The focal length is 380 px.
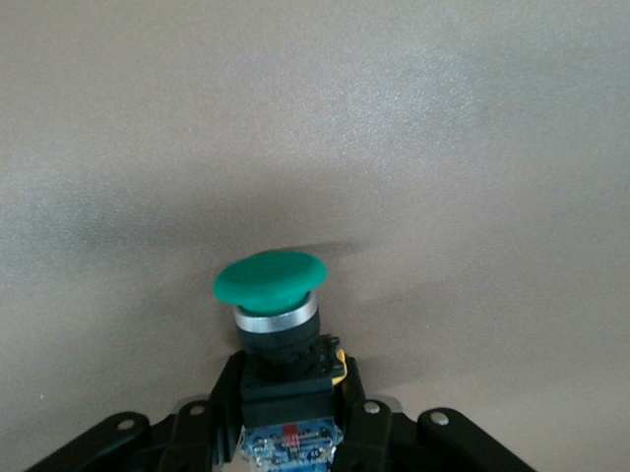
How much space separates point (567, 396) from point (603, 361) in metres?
0.02

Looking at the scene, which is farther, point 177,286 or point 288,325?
point 177,286

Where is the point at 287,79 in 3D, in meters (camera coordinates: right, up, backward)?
(-0.010, 0.055, -0.133)

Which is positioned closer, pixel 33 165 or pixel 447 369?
pixel 33 165

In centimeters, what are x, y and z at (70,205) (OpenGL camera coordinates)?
(-8.9, 1.2, -13.6)

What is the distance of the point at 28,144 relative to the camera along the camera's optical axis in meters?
0.13

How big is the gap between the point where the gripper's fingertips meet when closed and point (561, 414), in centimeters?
11.9

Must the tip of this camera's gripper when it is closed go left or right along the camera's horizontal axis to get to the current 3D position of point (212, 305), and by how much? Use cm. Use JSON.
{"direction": "left", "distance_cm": 3.0}

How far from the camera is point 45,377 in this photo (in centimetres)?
14.8

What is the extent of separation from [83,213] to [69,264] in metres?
0.02

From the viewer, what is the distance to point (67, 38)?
0.13 m

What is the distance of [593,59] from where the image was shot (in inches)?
5.42

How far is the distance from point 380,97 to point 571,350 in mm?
132

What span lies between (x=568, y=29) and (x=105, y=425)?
0.20 meters

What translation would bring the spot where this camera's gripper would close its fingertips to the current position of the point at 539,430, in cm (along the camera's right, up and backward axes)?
(10.9, -2.5, -0.3)

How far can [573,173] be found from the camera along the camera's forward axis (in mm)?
145

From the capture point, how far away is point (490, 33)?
0.439 ft

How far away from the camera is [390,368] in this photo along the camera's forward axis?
156mm

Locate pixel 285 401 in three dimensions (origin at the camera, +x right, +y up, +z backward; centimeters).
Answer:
(-1.0, -5.4, -12.4)

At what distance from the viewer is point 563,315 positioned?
0.513 ft

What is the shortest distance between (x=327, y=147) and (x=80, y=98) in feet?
0.28

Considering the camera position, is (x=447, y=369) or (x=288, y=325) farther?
(x=447, y=369)

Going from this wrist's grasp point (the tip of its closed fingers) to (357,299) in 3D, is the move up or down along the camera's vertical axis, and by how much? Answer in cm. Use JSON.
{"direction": "up", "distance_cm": 3.5}

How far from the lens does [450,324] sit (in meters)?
0.15

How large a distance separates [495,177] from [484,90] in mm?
32
